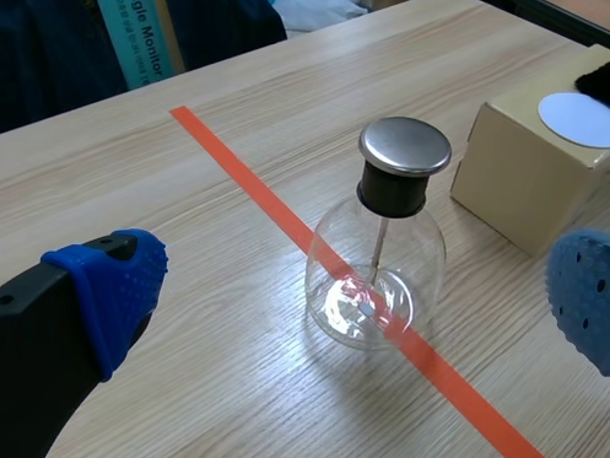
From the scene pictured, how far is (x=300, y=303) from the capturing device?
365 mm

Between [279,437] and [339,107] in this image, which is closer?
[279,437]

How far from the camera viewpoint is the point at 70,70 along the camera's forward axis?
1.765 feet

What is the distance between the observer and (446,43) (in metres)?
0.642

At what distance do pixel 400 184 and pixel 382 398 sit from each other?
0.494 feet

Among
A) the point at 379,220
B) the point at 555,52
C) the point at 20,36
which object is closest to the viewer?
the point at 379,220

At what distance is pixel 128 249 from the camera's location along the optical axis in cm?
9.7

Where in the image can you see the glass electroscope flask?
[379,264]

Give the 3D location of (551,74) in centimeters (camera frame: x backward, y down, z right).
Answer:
(-39.5, -12.9, 20.6)

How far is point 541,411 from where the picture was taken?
0.311m

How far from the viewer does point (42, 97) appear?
54.6cm

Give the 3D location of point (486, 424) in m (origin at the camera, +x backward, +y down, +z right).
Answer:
(-0.306, 0.126, 0.117)

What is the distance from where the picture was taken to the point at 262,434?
0.990 ft

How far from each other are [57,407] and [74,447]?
0.257 metres

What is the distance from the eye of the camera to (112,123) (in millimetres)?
514

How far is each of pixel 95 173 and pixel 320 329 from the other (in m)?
0.268

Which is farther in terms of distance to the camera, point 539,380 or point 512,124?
point 512,124

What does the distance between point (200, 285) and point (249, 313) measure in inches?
1.85
